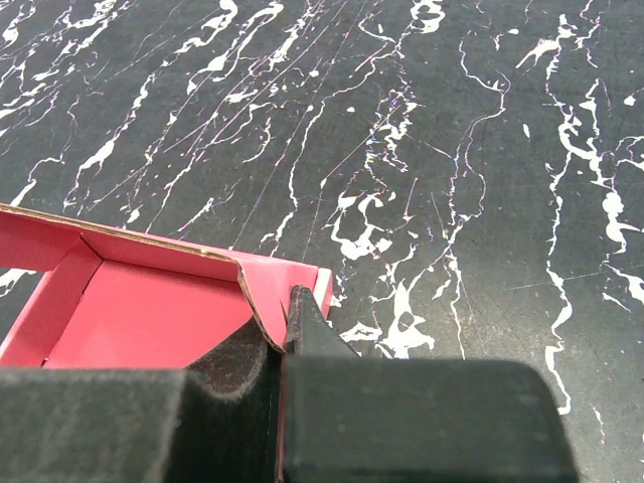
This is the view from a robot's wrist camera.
Of the surface at 506,148 and the surface at 76,179, the one sitting further away is the surface at 76,179.
The range from the camera to the surface at 13,314 is 8.9 inches.
Comparing the surface at 632,210 and the surface at 12,459, the smaller distance from the camera belongs to the surface at 12,459.
Of the surface at 511,284 and the surface at 412,130, the camera is closer to the surface at 511,284.
